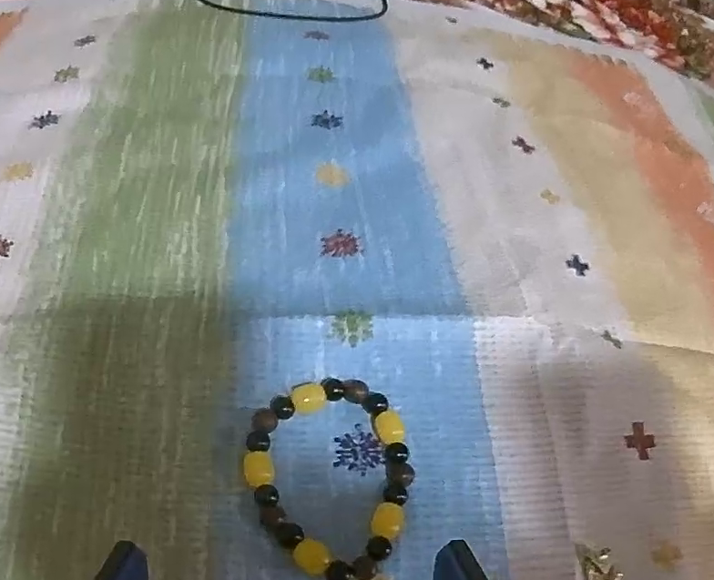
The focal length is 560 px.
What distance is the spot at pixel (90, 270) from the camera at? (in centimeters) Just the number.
25.4
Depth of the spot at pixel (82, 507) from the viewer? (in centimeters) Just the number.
18.0
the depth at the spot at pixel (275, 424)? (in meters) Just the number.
0.220
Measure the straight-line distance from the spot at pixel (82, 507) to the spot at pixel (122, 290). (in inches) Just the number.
4.2
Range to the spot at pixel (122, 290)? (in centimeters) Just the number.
24.9
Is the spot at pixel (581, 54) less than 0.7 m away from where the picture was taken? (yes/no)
Yes.
